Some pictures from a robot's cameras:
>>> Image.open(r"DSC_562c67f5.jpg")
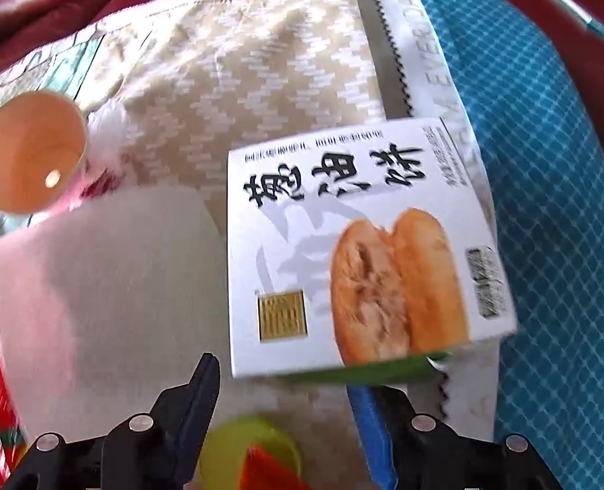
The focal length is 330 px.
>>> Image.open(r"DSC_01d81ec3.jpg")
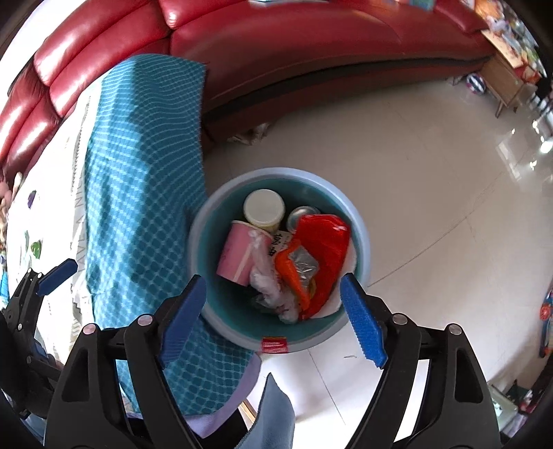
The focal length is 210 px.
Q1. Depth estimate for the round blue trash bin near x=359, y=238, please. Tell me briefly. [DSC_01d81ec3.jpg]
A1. Maybe 9.4 in.

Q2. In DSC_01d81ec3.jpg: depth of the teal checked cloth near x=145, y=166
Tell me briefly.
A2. About 8.7 in.

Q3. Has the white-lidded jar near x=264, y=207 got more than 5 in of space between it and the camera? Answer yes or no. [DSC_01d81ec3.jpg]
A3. Yes.

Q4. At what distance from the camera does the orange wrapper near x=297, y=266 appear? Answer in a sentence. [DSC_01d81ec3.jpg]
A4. I'd estimate 10.8 in.

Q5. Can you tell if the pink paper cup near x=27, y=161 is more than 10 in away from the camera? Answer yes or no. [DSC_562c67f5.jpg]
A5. No.

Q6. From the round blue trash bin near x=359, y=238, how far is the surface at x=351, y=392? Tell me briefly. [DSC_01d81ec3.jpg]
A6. About 25.4 in.

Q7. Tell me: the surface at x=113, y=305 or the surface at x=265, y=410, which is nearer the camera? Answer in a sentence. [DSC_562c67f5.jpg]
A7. The closer one is the surface at x=113, y=305.

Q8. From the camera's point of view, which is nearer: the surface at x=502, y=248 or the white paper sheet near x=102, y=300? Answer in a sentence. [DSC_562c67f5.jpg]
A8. The white paper sheet near x=102, y=300 is nearer.

